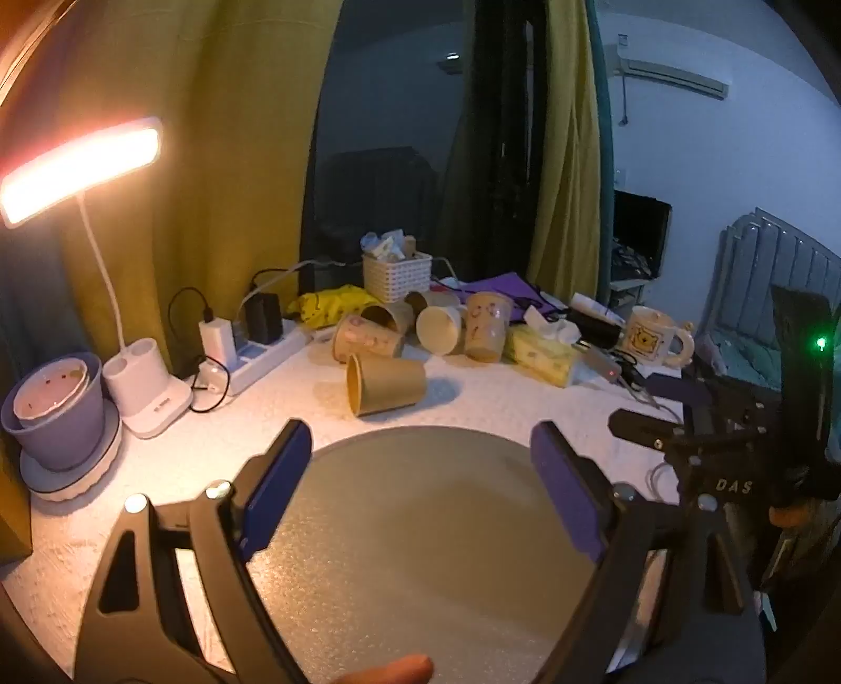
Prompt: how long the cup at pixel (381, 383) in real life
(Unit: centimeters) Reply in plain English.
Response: It's 9.2 cm long.

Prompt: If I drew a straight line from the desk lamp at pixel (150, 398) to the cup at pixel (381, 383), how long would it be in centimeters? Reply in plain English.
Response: Close to 29.6 cm.

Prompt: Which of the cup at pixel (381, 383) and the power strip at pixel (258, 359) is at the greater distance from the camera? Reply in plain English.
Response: I think the power strip.

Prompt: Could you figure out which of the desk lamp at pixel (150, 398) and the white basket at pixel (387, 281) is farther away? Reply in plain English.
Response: My answer is the white basket.

